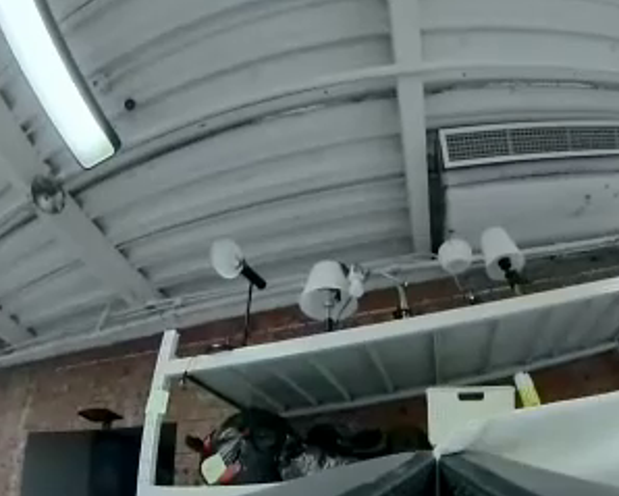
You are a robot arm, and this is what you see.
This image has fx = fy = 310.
1. What is the distance between the camera and the point at 329,349?
Seen from the camera, the point at 329,349 lies at a depth of 0.92 m.
2. Roughly how far is the point at 599,331 from the point at 271,331 in the actual scene?
The segment joining the point at 599,331 and the point at 271,331 has a length of 1.74 m.
3. Guess how far the point at 246,140 is from the lens.
From the viewpoint of this photo, the point at 246,140 is 1.62 m away.
4. From the camera, how far is the point at 187,187?
The camera sees the point at 187,187 at a depth of 1.82 m.
5. I want to know how far the point at 271,331 is from the camera.
The point at 271,331 has a depth from the camera of 1.86 m.
6. how far away is the point at 295,127 from the camera in this shot
Measured from the camera, the point at 295,127 is 1.55 m away.
